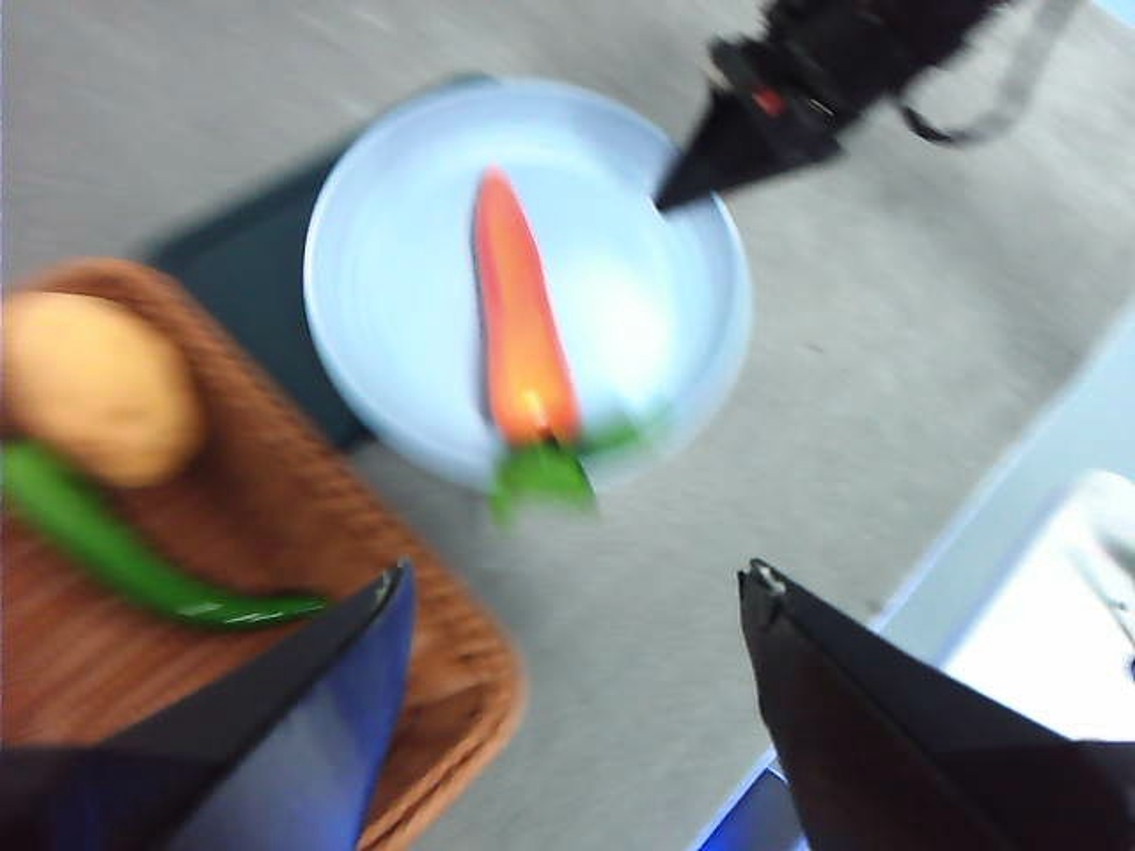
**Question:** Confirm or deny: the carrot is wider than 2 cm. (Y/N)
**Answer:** Y

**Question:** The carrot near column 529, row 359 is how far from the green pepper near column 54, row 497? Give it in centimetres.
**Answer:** Roughly 21.2 cm in a straight line.

